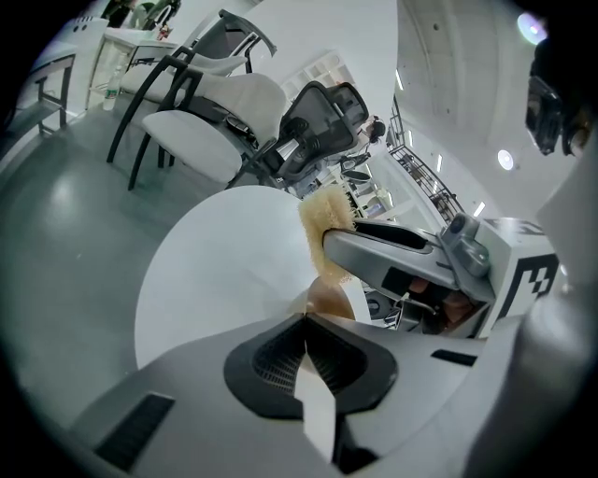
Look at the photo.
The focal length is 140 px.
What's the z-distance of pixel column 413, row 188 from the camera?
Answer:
I'd say 358.3cm.
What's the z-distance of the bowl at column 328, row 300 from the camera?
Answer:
I'd say 16.3cm.
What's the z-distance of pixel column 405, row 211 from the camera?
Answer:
I'd say 378.9cm.
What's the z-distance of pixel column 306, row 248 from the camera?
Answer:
I'd say 25.8cm.
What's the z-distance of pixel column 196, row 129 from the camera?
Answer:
I'd say 42.5cm.
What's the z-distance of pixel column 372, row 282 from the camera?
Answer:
I'd say 9.3cm.
